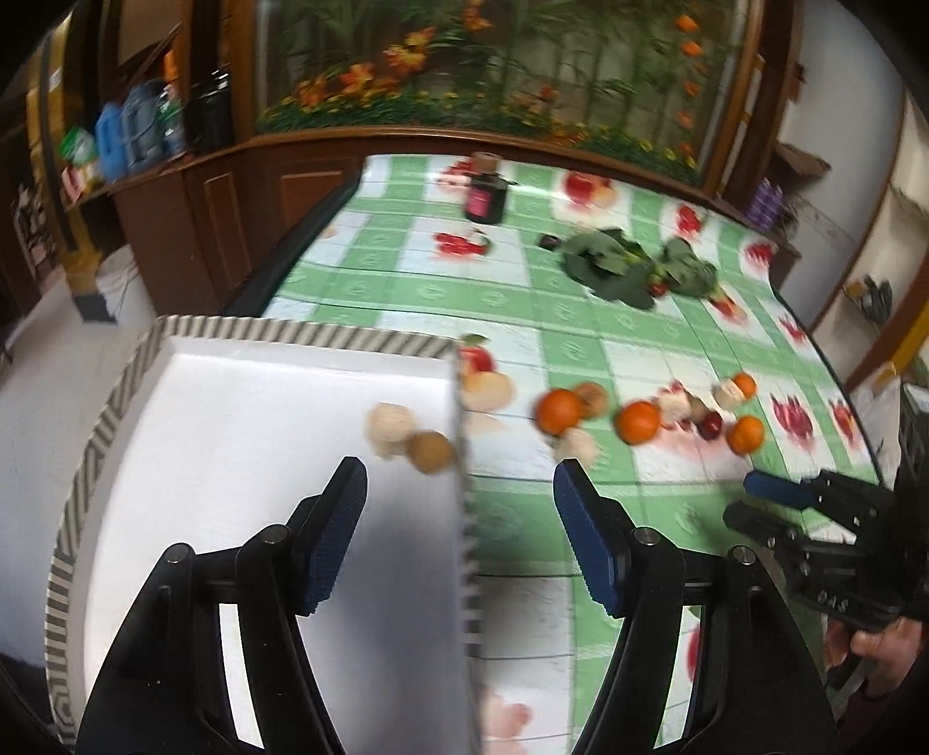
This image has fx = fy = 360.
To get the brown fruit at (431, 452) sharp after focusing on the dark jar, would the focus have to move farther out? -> no
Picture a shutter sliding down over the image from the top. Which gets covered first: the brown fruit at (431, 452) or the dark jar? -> the dark jar
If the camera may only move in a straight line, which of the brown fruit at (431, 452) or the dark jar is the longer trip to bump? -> the dark jar
